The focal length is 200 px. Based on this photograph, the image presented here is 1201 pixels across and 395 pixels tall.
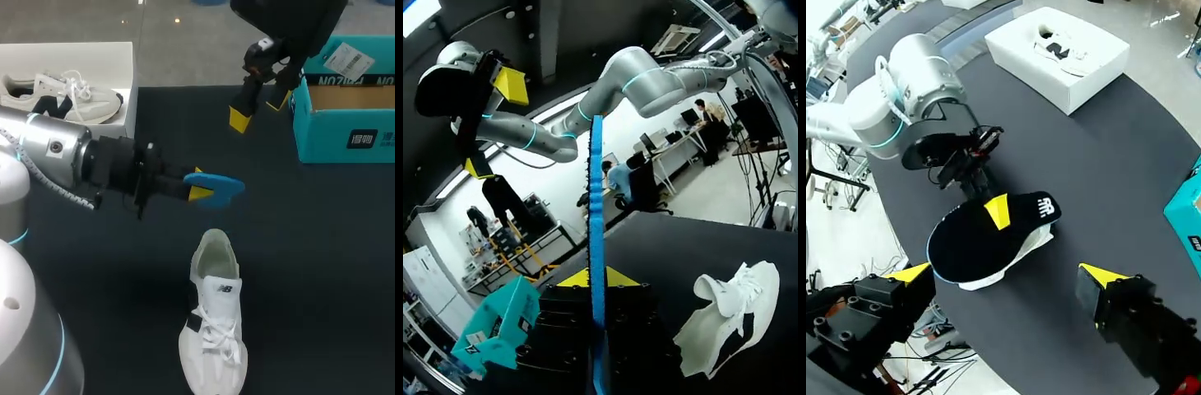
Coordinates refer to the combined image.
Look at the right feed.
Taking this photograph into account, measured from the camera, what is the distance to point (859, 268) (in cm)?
159.6

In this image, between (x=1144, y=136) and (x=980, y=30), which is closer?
(x=1144, y=136)

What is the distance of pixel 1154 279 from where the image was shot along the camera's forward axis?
39.8 centimetres

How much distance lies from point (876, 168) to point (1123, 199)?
0.89 m

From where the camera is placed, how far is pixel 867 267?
1.57 meters

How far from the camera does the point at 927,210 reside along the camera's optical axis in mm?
599

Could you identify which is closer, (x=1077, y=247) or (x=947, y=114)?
(x=947, y=114)

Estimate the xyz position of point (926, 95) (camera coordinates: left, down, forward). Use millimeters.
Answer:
(105, -138, 230)

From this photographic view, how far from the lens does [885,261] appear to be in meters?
1.52

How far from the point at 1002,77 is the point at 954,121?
522 millimetres

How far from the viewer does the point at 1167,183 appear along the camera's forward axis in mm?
430

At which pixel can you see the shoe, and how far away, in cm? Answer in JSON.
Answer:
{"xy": [1038, 238], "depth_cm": 42.5}

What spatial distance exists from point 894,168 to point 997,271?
2.117ft

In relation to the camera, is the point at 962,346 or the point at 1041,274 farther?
the point at 962,346

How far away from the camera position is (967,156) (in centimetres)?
23.7

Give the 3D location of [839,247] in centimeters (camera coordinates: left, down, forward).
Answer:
(198.3, 61.0, 175.3)

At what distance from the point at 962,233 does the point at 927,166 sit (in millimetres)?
97

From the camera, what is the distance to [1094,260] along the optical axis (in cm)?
45.5
